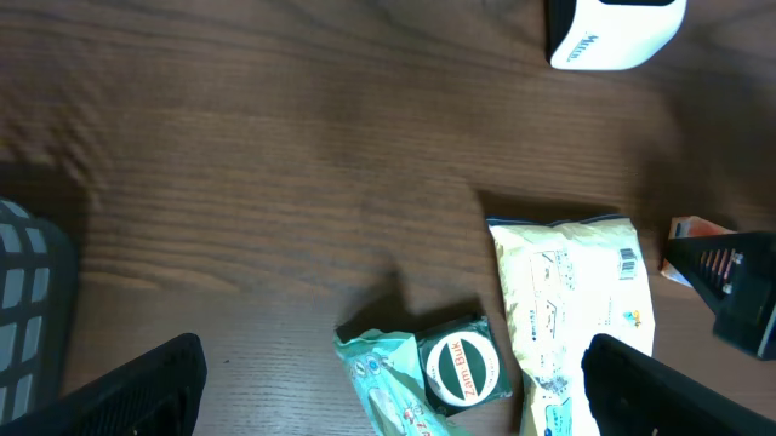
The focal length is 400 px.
gripper pushed 30cm where it points... still short of the barcode seen at (626, 253)? (Y/N)
N

To center the gripper on the barcode seen at (626, 253), go left or right?
right

Tell me the sideways offset of the packet seen at (572, 270) relative to the end effector. Give it in centimetres.
12.8cm to the right

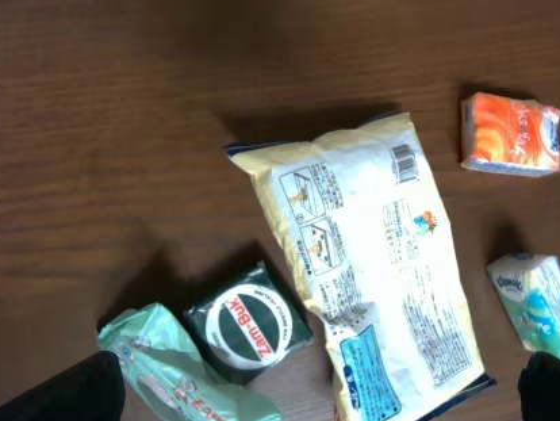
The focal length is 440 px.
gripper pushed 33cm where it points... still short of the printed barcode seen at (403, 154)? (Y/N)
N

To center the gripper on the cream snack packet seen at (346, 190), go left or right?
right

Tell me the sideways offset of the small orange packet seen at (509, 126) relative to the end effector. Give it in centimetres.
13.6cm to the right

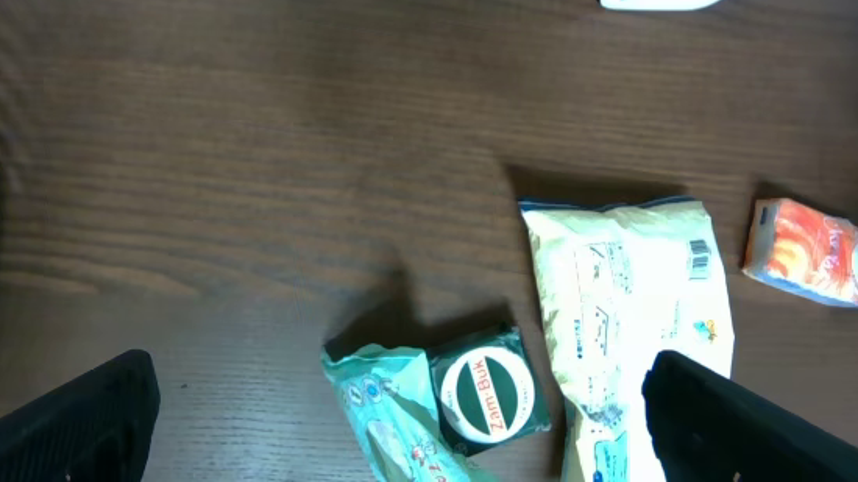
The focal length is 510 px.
gripper pushed 8cm where it points... still short of the small orange packet seen at (810, 253)? (Y/N)
Y

To center the gripper on the barcode seen at (699, 248), go left or right?
right

Tell me the sideways offset of the small orange packet seen at (810, 253) relative to the end effector. Give it in centimetres.
25.9cm to the right

